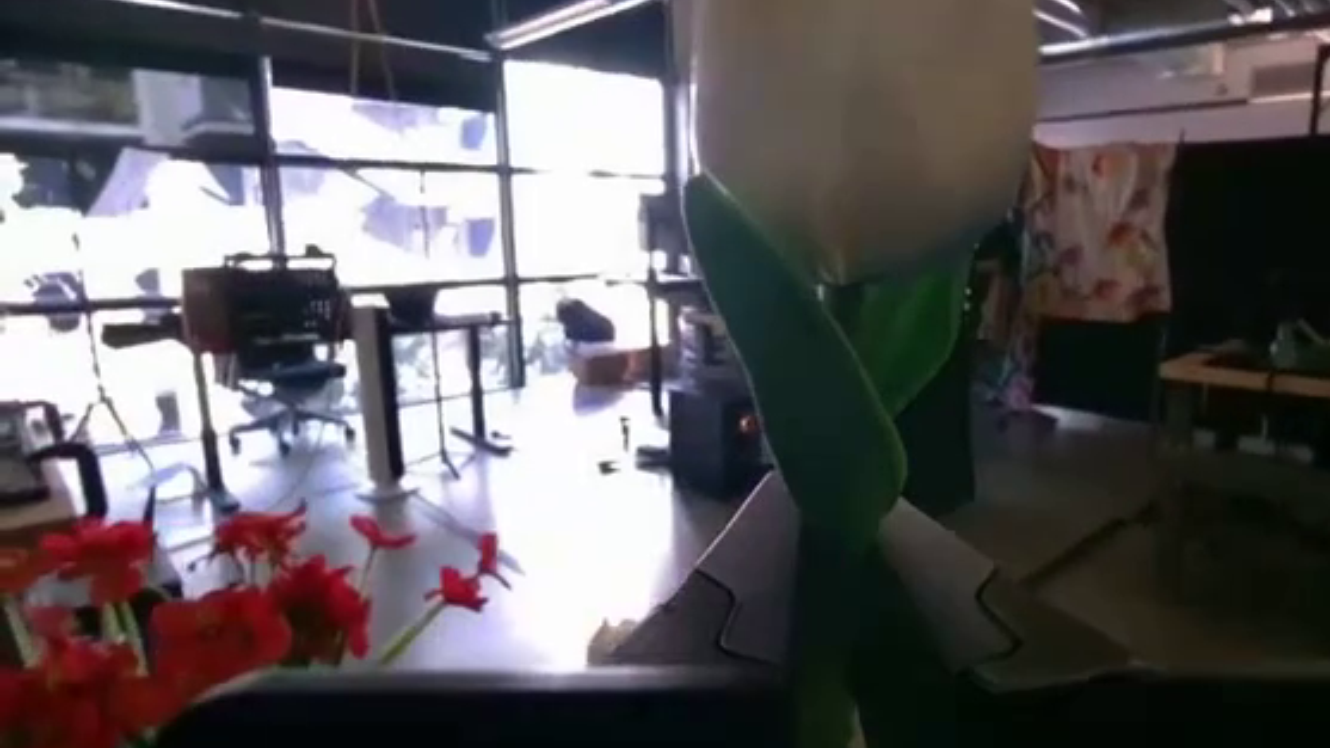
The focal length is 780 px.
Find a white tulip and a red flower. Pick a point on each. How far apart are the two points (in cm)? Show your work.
White tulip: pixel (867, 53), depth ≈ 8.5 cm
Red flower: pixel (325, 610), depth ≈ 38.3 cm
Difference across the image ≈ 27.2 cm
Depth difference = 38.3 - 8.5 = 29.8 cm
Straight-line distance = √(difference across the image² + depth difference²) = √(27.2² + 29.8²) = 40.3 cm
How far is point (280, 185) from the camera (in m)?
4.16
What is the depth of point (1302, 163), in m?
4.07
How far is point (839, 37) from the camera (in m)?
0.09
